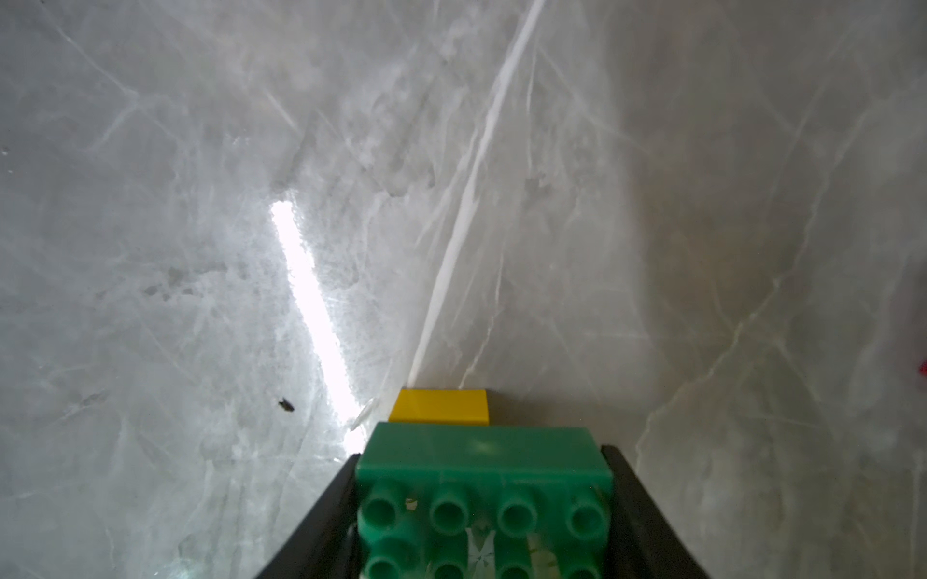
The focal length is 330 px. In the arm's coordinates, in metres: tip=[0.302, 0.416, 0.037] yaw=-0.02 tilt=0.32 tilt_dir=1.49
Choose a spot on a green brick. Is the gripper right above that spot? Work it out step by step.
Green brick: pixel (484, 467)
Spot straight below the gripper: (463, 473)
Error right in the image ≈ 0.005 m
Error up in the image ≈ 0.013 m
Image right, in the arm's axes = (cos(yaw), sin(yaw)) = (cos(-0.02), sin(-0.02)) = (1.000, -0.020)
Image up, in the arm's axes = (-sin(yaw), cos(yaw)) = (0.020, 1.000)
Move = error right * image right + error up * image up = 0.005 * (1.000, -0.020) + 0.013 * (0.020, 1.000) = (0.005, 0.013) m
Goal = tip + move = (0.302, 0.416) + (0.005, 0.013) = (0.307, 0.429) m
Length of the move = sqrt(0.005^2 + 0.013^2) = 0.014 m
Lined up (within 0.02 m)? 0.014 < 0.02, so yes
